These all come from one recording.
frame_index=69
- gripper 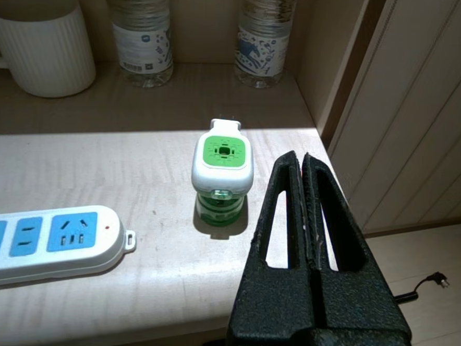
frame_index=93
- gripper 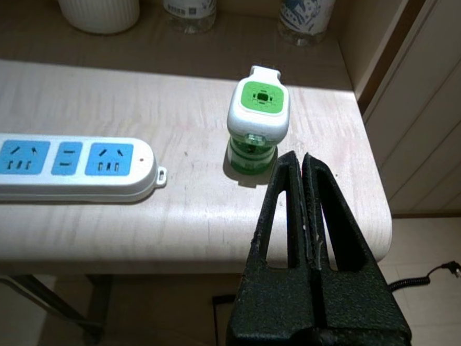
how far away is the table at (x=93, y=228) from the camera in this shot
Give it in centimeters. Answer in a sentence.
Looking through the camera, the table at (x=93, y=228) is about 30.4 cm away.

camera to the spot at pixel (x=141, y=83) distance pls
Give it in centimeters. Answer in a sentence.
The spot at pixel (x=141, y=83) is at a depth of 40.1 cm.

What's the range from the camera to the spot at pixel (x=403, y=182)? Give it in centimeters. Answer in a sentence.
The spot at pixel (x=403, y=182) has a depth from the camera of 102.8 cm.

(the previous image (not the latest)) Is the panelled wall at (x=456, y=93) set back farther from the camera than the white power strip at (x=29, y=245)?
yes

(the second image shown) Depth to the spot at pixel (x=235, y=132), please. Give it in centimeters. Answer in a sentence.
From the look of it, the spot at pixel (x=235, y=132) is 28.2 cm from the camera.

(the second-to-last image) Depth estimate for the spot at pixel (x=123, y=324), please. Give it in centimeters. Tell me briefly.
The depth of the spot at pixel (x=123, y=324) is 29.7 cm.

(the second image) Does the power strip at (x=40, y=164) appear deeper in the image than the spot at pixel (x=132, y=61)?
no

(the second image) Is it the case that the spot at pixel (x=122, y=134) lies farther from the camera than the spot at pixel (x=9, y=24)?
no

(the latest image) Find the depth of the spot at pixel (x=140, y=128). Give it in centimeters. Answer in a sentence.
Measured from the camera, the spot at pixel (x=140, y=128) is 36.2 cm away.

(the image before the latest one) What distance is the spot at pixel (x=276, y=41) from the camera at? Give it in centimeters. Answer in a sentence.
The distance between the lens and the spot at pixel (x=276, y=41) is 43.3 cm.

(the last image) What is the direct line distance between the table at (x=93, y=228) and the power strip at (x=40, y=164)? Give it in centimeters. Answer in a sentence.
A straight line from the table at (x=93, y=228) to the power strip at (x=40, y=164) would be 6.7 cm long.

